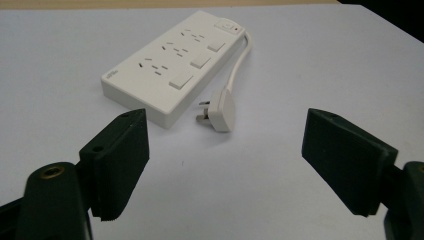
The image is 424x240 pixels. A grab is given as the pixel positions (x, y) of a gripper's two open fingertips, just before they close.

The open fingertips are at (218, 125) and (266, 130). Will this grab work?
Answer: No

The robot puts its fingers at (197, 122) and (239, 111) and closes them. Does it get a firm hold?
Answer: Yes

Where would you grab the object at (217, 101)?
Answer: [[196, 114], [244, 121]]

